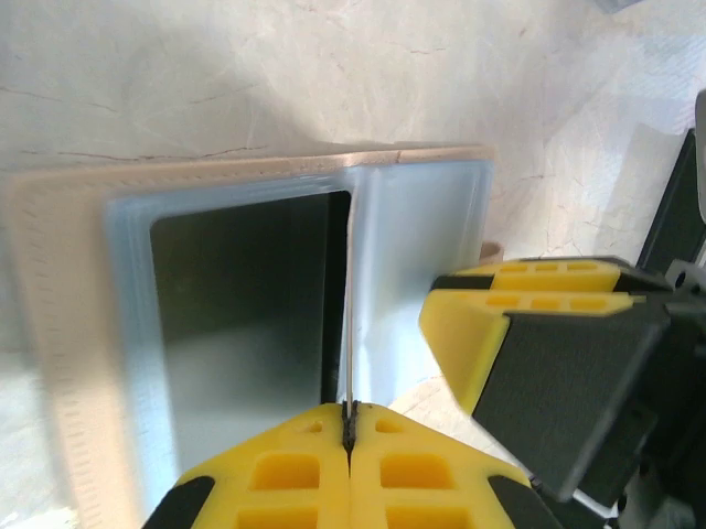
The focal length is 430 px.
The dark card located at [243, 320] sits 4.7 inches from the camera.
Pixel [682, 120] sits 14.3 inches from the camera.
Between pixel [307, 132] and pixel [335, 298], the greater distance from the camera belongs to pixel [335, 298].
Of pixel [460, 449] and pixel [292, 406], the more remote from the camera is pixel [292, 406].
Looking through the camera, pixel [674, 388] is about 4.5 inches away.
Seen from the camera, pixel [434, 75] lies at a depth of 5.5 inches.
